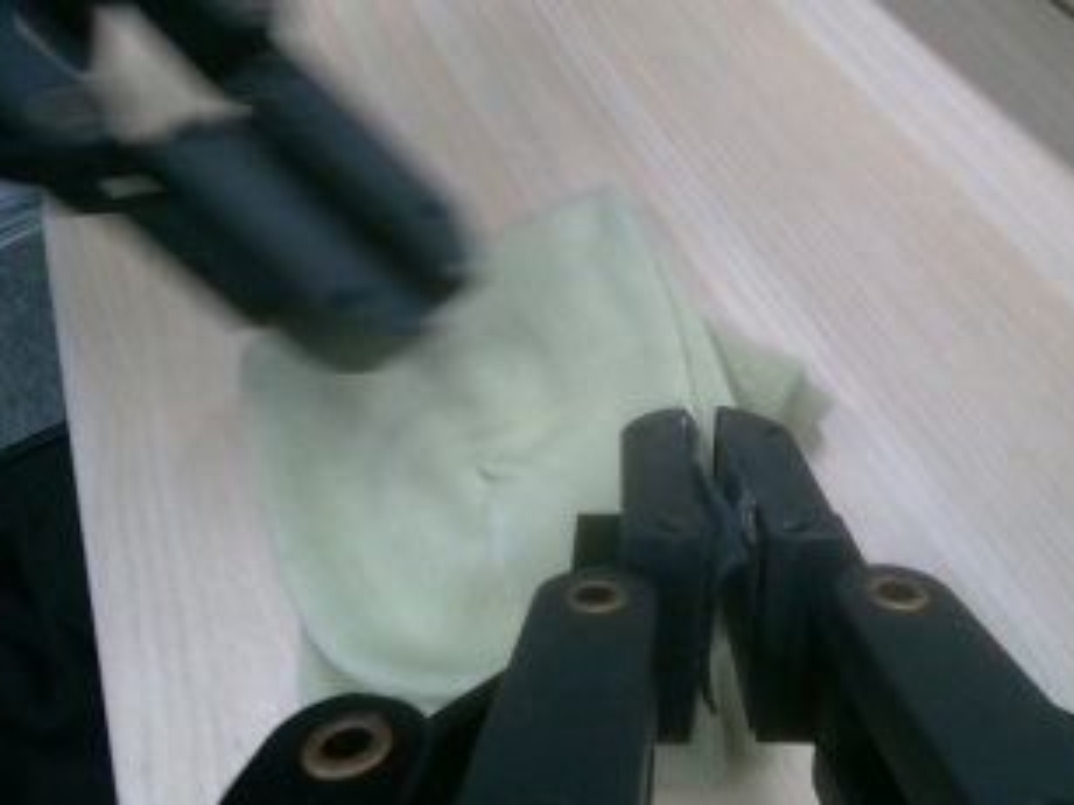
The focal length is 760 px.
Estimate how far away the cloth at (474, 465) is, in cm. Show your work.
Actual span ≈ 9.7 cm
Endpoints: (275, 553), (752, 344)
Apparent span = √((752 - 275)² + (553 - 344)²) = 521 px
Distance from the camera = focal length × actual span / apparent span = 760 × 9.7 / 521 = 14.1 cm
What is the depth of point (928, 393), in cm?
14.1
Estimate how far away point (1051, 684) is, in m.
0.117
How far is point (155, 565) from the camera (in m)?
0.145
